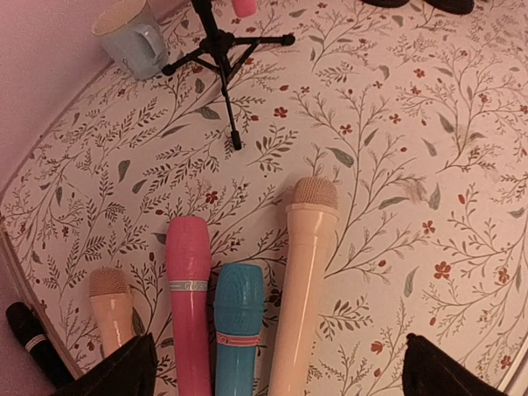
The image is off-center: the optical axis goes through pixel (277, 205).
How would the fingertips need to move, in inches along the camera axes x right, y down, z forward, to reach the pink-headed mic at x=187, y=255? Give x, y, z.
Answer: [-3.1, -0.3, 6.3]
